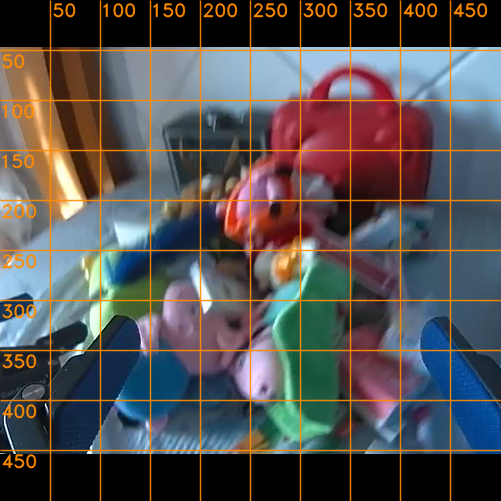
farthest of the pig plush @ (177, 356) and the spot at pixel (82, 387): pig plush @ (177, 356)
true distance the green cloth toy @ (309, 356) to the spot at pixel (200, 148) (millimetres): 545
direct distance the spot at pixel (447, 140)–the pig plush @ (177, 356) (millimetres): 627
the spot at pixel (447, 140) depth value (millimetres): 583
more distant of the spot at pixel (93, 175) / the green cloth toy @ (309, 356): spot at pixel (93, 175)
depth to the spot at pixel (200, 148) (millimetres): 727
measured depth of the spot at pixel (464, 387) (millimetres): 76
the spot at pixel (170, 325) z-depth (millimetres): 399
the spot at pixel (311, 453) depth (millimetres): 321
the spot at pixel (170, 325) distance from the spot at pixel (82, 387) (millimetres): 331
